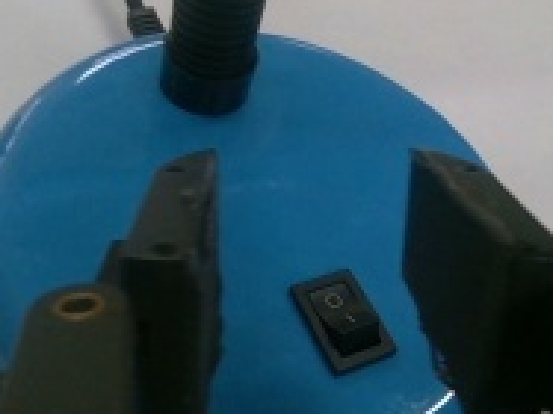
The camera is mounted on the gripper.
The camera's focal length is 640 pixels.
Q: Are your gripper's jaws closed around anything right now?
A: No, they're open.
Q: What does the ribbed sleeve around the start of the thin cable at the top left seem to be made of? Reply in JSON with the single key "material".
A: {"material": "rubber or flexible plastic"}
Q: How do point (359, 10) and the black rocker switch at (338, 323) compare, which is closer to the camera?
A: the black rocker switch at (338, 323)
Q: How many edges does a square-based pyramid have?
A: Eight edges.
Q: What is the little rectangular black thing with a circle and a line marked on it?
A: It's a rocker power switch.
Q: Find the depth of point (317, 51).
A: 0.186 m
